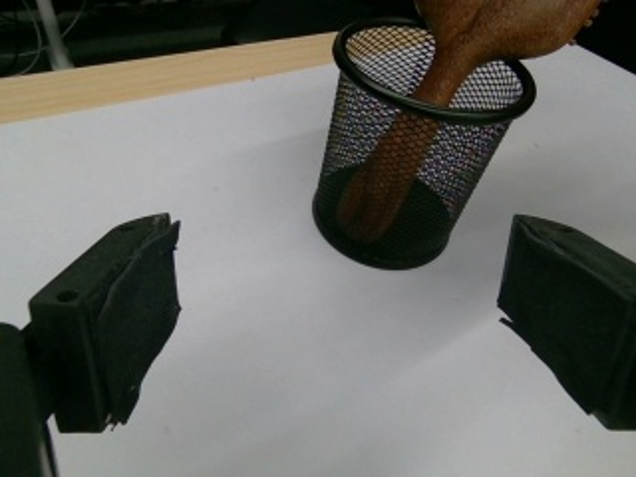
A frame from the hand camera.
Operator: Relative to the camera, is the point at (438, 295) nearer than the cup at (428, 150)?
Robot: no
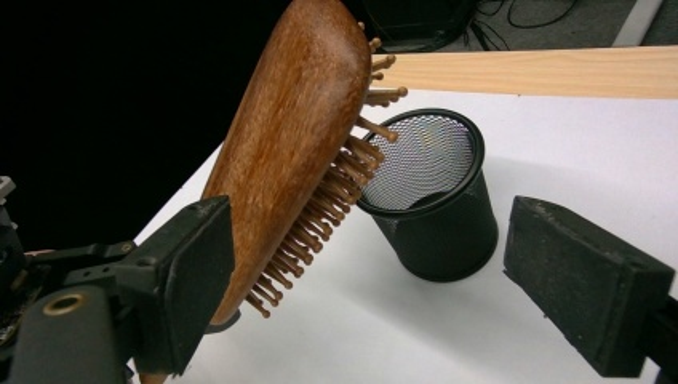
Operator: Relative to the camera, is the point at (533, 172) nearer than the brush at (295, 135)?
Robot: no
